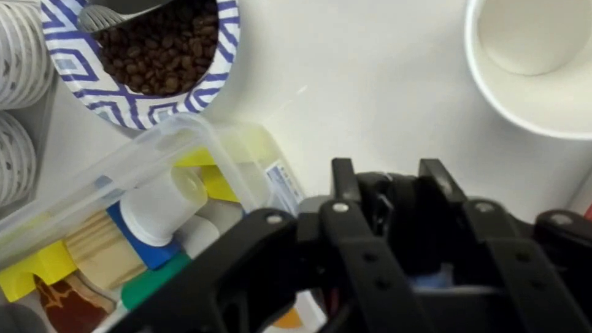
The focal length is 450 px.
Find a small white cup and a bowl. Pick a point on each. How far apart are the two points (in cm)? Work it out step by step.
Small white cup: pixel (161, 204), depth ≈ 32.5 cm
Bowl: pixel (130, 109), depth ≈ 32.8 cm
Offset across the image ≈ 7.3 cm
Depth offset = 32.8 - 32.5 = 0.3 cm
Distance = √(offset across the image² + depth offset²) = √(7.3² + 0.3²) = 7.3 cm
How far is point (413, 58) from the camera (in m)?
0.293
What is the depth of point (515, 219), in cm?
12.9
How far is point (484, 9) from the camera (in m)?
0.269
